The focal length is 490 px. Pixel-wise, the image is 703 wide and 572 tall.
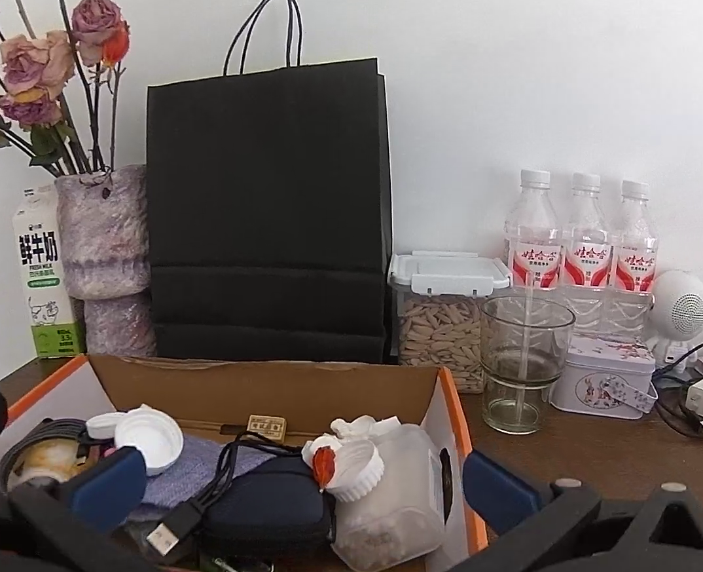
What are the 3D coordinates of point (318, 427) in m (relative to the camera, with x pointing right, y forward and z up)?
(-0.027, 0.402, -0.120)

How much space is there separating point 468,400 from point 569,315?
13.5cm

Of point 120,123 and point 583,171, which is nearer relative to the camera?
point 583,171

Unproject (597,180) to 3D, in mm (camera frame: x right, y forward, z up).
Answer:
(271, 480, 121)

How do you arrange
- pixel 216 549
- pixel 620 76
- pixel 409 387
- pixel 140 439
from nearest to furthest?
pixel 216 549, pixel 140 439, pixel 409 387, pixel 620 76

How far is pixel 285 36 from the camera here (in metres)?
0.52

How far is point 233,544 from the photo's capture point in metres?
0.21

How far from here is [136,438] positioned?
25.1 centimetres

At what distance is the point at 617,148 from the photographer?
49.8 centimetres

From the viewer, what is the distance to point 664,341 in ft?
1.61

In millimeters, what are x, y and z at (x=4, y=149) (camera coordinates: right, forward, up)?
(-543, 612, 236)

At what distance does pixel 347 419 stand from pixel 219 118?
0.32 m

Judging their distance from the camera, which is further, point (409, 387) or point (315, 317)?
point (315, 317)

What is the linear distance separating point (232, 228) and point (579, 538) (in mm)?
447

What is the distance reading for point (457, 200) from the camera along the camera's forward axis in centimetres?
54.6

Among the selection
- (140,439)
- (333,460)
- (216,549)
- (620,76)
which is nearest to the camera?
(216,549)

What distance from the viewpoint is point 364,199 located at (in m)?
0.44

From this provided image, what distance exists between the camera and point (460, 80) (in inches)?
20.04

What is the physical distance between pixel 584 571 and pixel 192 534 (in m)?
0.20

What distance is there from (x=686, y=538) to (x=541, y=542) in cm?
3.2

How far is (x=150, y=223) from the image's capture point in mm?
489

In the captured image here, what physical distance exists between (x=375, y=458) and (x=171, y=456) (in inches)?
4.75

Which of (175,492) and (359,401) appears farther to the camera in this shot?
(359,401)
